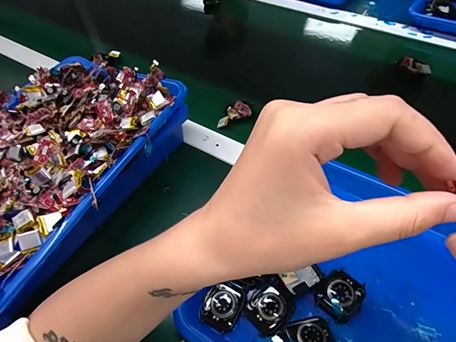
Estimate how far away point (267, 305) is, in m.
0.301
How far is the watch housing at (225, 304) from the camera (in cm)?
31.1
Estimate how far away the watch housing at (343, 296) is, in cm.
30.9
